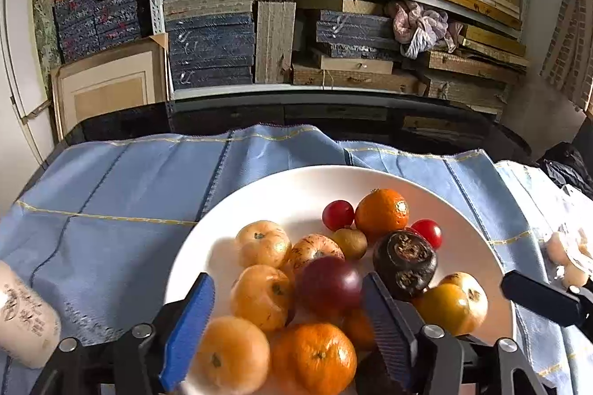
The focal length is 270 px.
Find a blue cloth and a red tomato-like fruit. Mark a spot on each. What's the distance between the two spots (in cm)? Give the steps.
Blue cloth: at (96, 238), depth ≈ 23.2 cm
Red tomato-like fruit: at (338, 215), depth ≈ 22.1 cm
Gap in the image plane ≈ 24.2 cm
Depth gap = 23.2 - 22.1 = 1.1 cm
Straight-line distance = sqrt(gap in the image plane^2 + depth gap^2) = sqrt(24.2^2 + 1.1^2) = 24.2 cm
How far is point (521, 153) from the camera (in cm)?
40.5
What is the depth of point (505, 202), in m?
0.273
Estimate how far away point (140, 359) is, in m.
0.060
